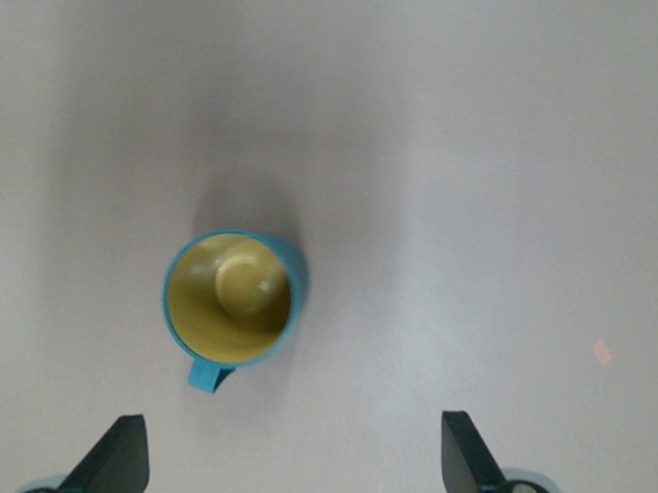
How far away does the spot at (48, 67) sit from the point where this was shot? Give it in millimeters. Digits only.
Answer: 398
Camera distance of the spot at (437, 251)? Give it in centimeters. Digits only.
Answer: 37.7
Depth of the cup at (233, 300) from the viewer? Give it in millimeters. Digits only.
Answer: 385
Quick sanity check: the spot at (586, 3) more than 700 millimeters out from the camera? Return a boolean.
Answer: false
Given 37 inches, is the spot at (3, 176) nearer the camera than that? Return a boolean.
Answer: true
